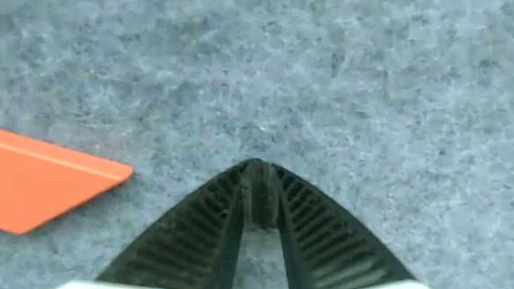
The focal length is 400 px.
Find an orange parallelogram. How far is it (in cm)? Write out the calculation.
Location: (44, 178)
Edges: (43, 223), (65, 147)
Size in the image = sqrt((65 - 43)^2 + (223 - 147)^2) = 79 px
Real size ≈ 2.1 cm
Depth = focal length * real size / size in the image = 400 * 2.1 / 79 = 10.6 cm
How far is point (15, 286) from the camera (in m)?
0.12
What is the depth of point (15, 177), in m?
0.11
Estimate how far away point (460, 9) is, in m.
0.11
